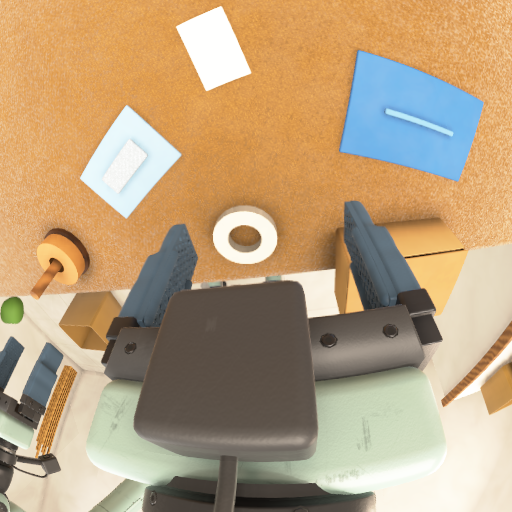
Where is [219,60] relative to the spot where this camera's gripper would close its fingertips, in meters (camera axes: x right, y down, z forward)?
(-0.046, -0.198, 0.071)

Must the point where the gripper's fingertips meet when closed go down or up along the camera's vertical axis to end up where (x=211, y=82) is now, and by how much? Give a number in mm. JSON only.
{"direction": "up", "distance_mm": 178}

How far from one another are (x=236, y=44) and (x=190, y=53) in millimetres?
52

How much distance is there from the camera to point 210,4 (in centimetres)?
18.6

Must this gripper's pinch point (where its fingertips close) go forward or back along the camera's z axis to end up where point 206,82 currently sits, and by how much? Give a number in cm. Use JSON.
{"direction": "forward", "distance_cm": 8.8}

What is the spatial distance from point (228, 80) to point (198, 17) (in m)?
0.09

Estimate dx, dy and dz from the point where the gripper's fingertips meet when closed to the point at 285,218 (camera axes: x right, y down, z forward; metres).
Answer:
(0.035, -0.037, 0.201)

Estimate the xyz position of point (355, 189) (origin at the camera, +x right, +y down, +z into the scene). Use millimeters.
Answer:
(132, -89, 324)

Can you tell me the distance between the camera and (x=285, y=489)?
3.6cm

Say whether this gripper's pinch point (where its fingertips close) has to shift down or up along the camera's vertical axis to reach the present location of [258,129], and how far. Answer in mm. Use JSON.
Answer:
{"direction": "up", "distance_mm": 133}

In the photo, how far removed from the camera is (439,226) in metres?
0.32

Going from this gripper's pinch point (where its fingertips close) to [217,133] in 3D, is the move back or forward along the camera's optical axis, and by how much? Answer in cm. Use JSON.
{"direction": "forward", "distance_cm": 12.9}

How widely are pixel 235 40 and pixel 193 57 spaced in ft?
0.16

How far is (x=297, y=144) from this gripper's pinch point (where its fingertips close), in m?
0.18

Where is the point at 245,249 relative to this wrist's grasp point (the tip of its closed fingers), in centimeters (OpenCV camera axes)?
(-2.1, 0.6, 22.8)

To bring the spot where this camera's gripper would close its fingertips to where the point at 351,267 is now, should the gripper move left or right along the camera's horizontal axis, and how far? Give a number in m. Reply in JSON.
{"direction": "right", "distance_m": 0.045}

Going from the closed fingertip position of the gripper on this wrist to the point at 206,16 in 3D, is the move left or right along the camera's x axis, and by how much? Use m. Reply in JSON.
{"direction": "left", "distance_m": 0.059}

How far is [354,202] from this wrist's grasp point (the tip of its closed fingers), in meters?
0.06

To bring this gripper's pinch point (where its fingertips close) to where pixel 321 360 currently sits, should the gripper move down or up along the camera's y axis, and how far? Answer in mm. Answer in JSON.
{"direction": "down", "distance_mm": 42}

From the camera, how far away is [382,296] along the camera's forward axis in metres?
0.09
